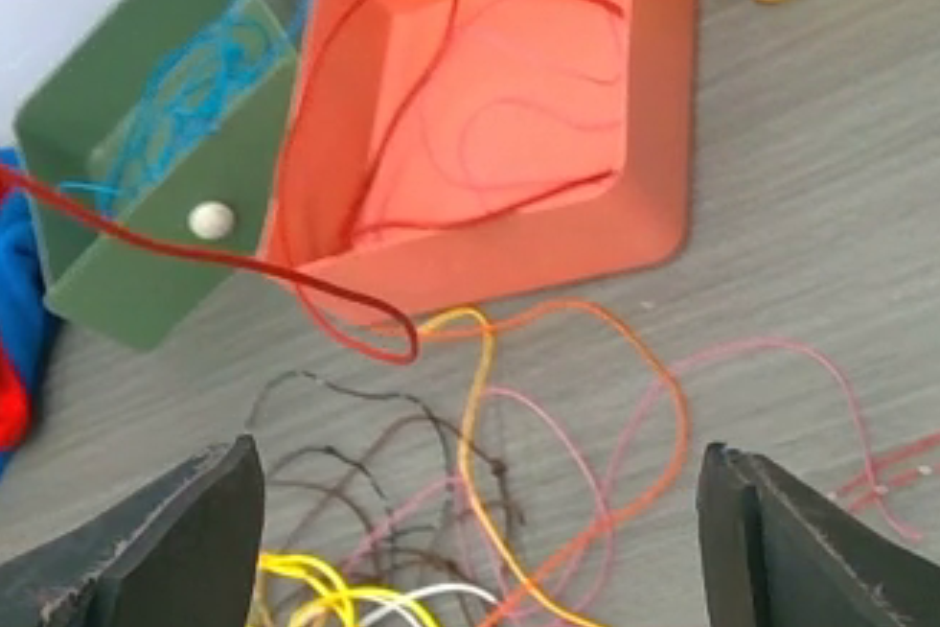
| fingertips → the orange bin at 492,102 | 41.9 cm |
